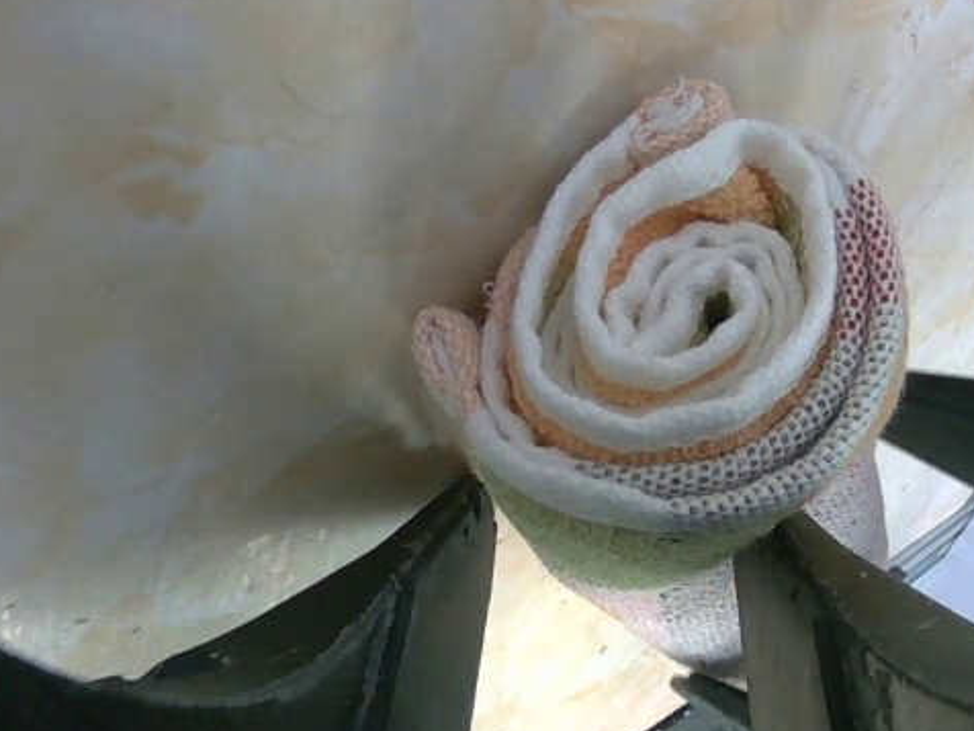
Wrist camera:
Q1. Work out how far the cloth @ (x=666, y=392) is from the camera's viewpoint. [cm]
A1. 10.4 cm.

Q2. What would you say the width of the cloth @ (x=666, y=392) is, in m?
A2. 0.060 m.

